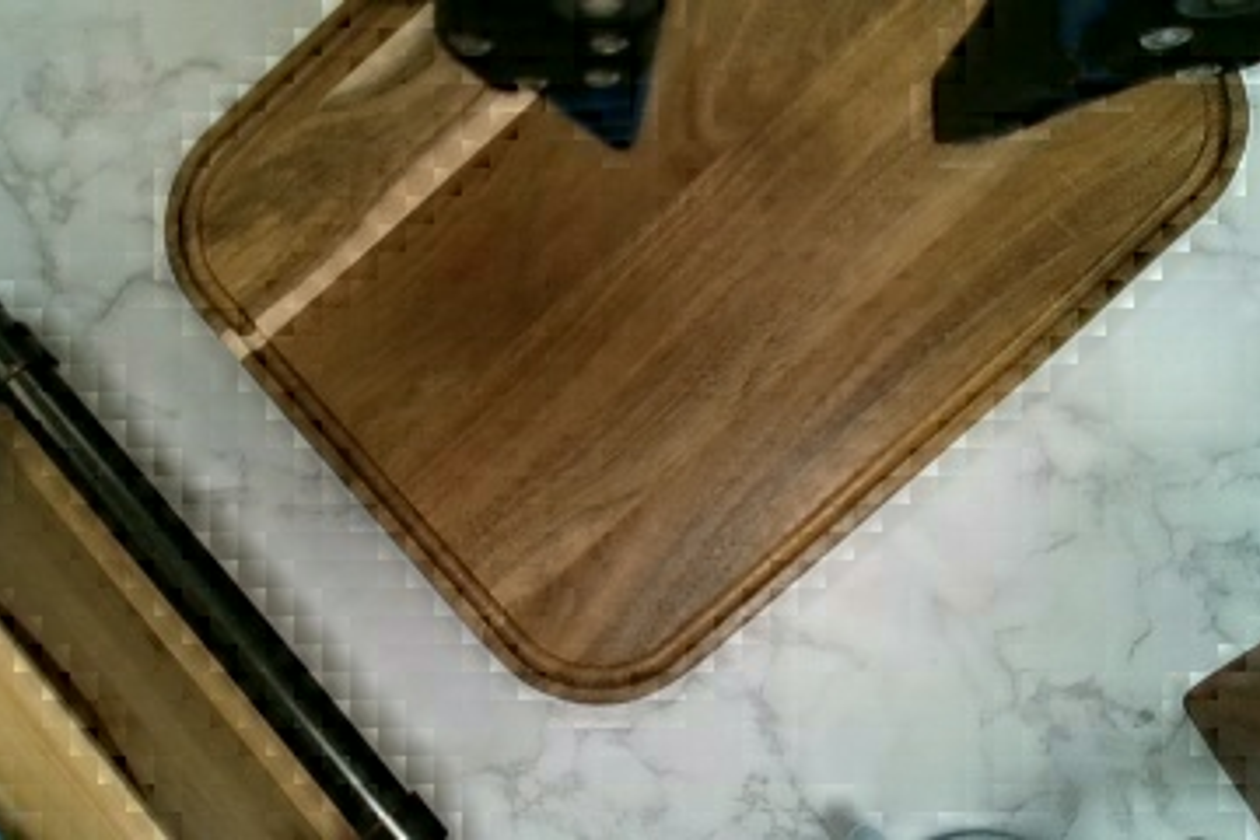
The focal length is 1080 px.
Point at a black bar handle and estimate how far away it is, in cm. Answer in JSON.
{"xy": [12, 362], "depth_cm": 39.5}
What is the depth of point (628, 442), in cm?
44.4
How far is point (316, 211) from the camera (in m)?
0.47
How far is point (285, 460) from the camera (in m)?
0.47
